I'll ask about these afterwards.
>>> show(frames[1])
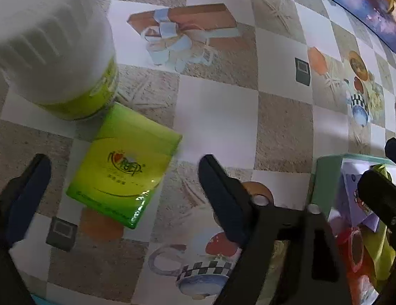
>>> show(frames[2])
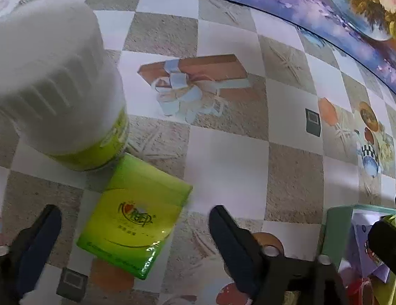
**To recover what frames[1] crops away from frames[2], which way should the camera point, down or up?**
up

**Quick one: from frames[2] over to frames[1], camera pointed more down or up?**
down

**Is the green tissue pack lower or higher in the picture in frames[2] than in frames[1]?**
lower

